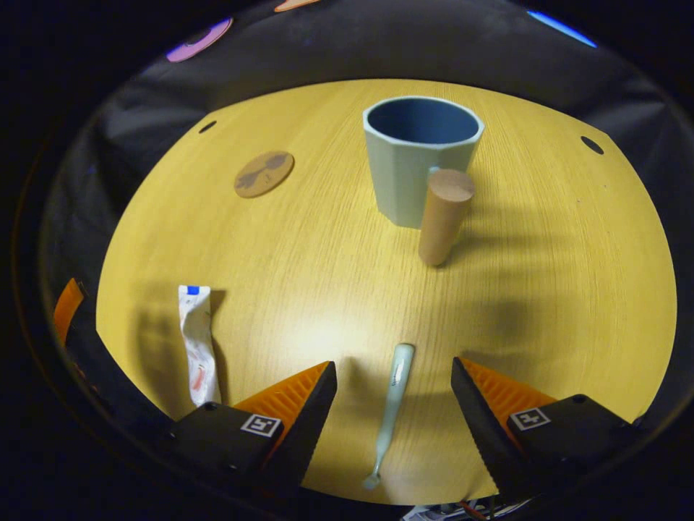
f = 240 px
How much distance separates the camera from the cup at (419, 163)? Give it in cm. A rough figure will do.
11 centimeters.

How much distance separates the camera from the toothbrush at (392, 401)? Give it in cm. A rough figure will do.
14 centimeters.

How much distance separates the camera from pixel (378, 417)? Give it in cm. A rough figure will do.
14 centimeters.

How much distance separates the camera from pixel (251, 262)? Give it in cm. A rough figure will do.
21 centimeters.

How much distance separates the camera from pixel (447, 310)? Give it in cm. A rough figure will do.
16 centimeters.

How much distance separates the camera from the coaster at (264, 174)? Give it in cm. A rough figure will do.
26 centimeters.

